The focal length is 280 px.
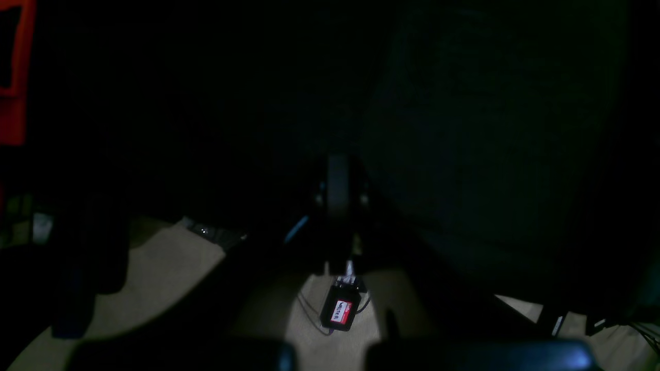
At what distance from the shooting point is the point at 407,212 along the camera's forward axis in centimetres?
14.8

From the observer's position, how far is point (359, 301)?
0.910 metres

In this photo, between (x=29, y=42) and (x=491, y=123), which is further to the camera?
(x=491, y=123)

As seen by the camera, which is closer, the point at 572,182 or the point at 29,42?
the point at 29,42

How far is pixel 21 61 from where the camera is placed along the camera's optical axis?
0.325 feet

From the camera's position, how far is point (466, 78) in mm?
144

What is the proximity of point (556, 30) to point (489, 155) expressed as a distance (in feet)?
0.252

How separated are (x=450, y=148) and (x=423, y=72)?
0.041 m

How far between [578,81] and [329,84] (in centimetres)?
14.4

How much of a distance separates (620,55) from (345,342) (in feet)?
3.471

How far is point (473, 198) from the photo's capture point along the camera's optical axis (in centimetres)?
15.5

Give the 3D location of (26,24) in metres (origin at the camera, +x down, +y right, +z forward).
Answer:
(-0.061, -0.114, 0.100)

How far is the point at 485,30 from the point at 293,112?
0.107 meters

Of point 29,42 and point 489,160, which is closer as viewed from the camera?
point 29,42

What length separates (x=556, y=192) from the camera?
0.165m

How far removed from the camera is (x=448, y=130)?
14.6 cm

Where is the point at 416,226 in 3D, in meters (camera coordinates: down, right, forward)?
(0.021, 0.043, 0.150)

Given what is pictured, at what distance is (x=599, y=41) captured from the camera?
157 millimetres

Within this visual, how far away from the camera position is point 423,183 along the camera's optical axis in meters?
0.147

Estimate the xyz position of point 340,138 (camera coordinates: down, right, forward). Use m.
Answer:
(-0.024, 0.002, 0.135)

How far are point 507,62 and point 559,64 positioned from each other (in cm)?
3.4
